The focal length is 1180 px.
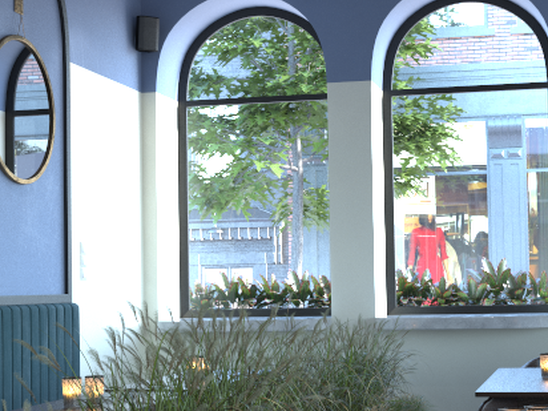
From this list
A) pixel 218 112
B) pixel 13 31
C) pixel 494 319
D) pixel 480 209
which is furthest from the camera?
pixel 218 112

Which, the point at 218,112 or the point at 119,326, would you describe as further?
the point at 218,112

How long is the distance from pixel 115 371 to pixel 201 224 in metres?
1.52

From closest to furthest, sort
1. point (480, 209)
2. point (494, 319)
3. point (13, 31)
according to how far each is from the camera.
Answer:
point (13, 31) < point (494, 319) < point (480, 209)

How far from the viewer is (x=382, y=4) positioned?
27.6 ft

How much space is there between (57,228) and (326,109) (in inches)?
99.0

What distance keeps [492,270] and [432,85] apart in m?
1.45

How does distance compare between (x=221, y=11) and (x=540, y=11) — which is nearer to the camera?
(x=540, y=11)

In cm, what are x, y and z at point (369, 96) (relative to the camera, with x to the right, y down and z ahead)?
(68, -78, 839)

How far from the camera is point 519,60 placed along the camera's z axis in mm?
8623

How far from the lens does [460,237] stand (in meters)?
8.65

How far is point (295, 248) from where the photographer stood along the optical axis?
8970mm

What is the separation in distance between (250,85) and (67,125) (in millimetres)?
2035

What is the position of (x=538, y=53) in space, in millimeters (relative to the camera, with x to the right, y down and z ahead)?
(1940, -1114, 8588)

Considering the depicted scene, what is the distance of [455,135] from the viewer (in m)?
8.71

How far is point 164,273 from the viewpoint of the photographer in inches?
348

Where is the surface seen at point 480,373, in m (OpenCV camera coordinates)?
(1.43, 1.16, 8.06)

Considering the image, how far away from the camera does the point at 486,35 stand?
342 inches

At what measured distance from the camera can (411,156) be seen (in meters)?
8.78

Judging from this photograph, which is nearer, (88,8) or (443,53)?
(88,8)

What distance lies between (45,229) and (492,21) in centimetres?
367

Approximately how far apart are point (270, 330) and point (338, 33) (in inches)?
85.6

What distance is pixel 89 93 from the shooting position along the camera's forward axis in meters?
7.91
